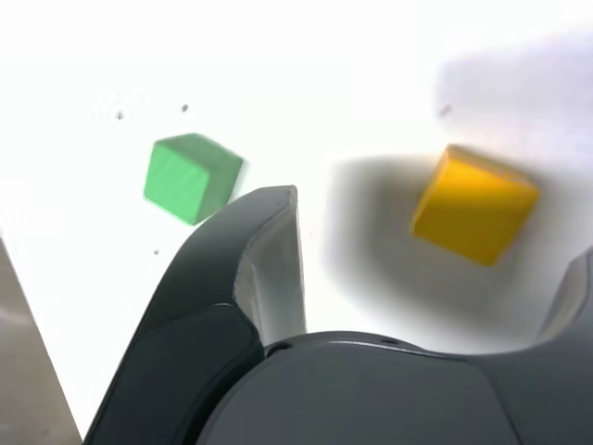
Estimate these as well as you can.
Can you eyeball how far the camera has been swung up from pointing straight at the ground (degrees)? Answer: About 29 degrees.
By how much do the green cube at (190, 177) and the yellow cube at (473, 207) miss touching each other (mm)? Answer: About 109 millimetres.
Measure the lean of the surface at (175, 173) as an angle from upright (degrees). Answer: About 89 degrees.
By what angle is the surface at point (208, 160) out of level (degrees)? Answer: About 89 degrees.
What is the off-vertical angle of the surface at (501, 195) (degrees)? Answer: About 87 degrees.
